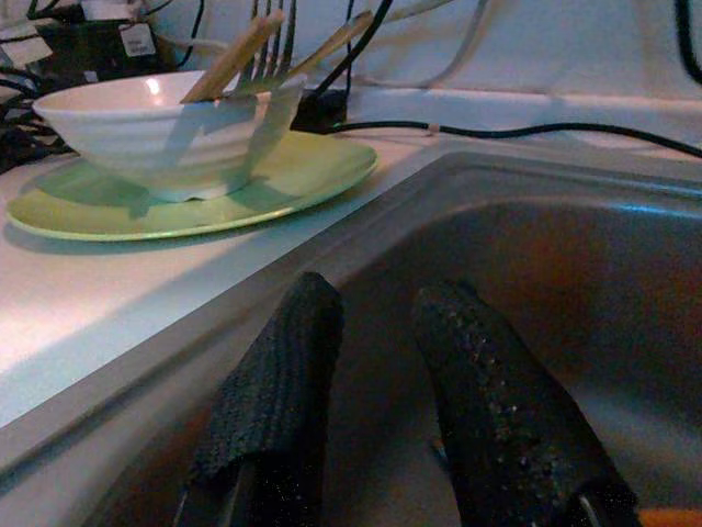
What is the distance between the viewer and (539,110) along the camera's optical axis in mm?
358

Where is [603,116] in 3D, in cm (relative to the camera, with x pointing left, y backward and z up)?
(-19.4, -33.2, 11.1)

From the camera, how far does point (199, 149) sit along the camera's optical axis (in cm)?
23.7

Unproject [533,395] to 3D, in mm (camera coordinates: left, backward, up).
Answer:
(-26, -63, -19)

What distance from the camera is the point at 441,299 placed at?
0.091m

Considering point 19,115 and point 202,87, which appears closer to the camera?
point 202,87

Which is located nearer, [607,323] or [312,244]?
[312,244]

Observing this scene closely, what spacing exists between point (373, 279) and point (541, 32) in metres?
0.259

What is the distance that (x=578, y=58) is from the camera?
33.1 centimetres

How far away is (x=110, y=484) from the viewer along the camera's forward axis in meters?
0.120

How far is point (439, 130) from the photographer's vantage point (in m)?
0.399

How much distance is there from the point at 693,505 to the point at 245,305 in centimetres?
30.9

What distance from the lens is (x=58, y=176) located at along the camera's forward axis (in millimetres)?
317

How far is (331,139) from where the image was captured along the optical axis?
351 millimetres

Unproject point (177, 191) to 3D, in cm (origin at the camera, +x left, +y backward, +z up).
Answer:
(10.5, -26.7, 4.3)

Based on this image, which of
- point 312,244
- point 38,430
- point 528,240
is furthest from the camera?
point 528,240

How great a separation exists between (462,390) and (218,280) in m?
0.159

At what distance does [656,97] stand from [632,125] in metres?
0.023

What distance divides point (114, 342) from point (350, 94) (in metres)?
0.349

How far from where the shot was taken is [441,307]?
8.8 cm

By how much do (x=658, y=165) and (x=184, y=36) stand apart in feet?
1.744

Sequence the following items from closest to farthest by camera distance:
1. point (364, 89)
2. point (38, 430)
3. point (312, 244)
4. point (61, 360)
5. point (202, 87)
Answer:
point (38, 430) → point (61, 360) → point (202, 87) → point (312, 244) → point (364, 89)

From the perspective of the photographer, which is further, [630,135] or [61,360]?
[630,135]
